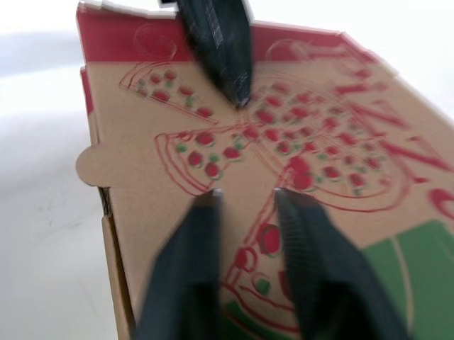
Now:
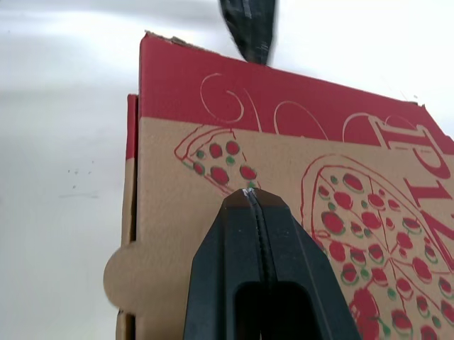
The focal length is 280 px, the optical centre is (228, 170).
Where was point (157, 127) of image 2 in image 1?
[95, 73]
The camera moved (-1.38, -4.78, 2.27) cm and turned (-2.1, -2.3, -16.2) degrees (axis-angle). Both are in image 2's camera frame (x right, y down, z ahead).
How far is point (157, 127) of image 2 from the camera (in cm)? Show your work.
Same point in image 1: (95, 73)
Lens distortion: small
With the camera's turn undone = (95, 73) rotated by (2.1, 2.3, 16.2) degrees = (140, 31)
Shift in y = 31 - 127 = -96 px
Pixels from centre = 31 - 170 = -139 px
Depth = (focal length · move down - pixels from centre · move ahead) / shift = (280 · (-4.78) - (-139) · 2.27) / (-96) = (-1338.4 - (-315.53)) / (-96) = -1022.87 / (-96) = 10.7 cm
